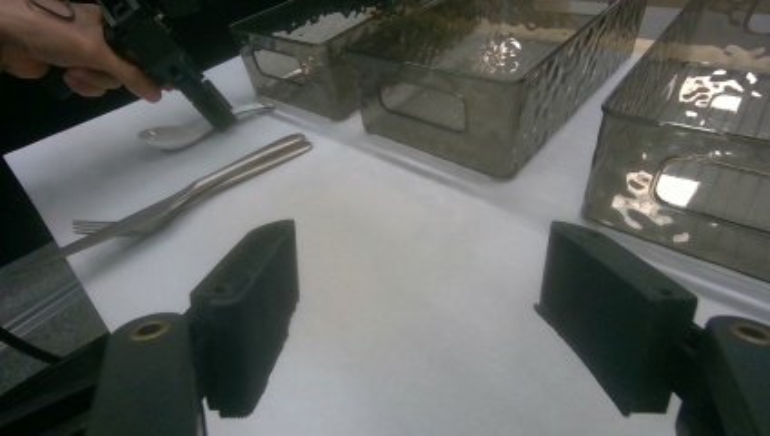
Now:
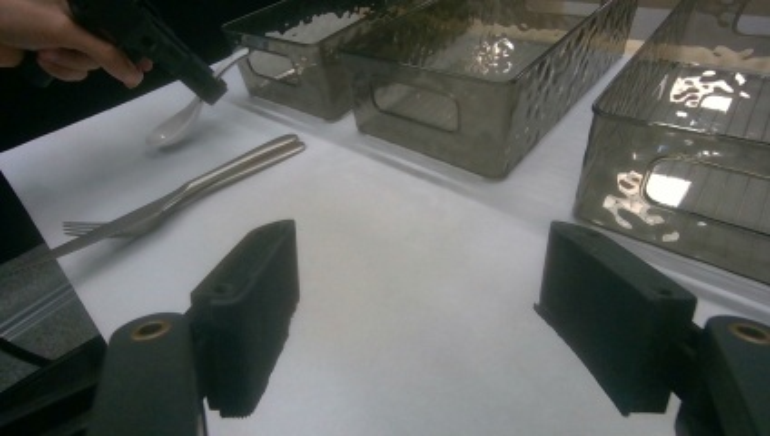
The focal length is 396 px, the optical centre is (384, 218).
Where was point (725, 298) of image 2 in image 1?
[735, 300]
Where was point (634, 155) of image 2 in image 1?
[644, 155]
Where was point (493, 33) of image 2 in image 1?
[500, 32]
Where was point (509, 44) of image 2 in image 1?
[516, 44]
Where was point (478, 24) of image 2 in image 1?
[485, 23]
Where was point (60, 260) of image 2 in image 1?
[70, 258]
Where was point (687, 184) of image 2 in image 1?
[697, 184]
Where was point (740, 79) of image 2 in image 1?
[751, 78]
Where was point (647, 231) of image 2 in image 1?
[656, 232]
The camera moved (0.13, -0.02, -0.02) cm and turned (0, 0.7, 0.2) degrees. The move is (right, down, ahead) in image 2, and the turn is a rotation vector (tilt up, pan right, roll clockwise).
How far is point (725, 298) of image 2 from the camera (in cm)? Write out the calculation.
In image 1: (735, 300)
Lens distortion: small
Corrected for the turn = (735, 300) rotated by (0, -0.7, -0.2) degrees = (727, 298)
Shift in x = 727 - 725 = 2 px, too small to triangulate
Depth ≈ 20.1 cm
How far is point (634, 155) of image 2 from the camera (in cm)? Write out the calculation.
In image 1: (644, 155)
Lens distortion: small
Corrected for the turn = (644, 155) rotated by (0, -0.7, -0.2) degrees = (637, 155)
Shift in x = 637 - 634 = 3 px, too small to triangulate
Depth ≈ 20.2 cm
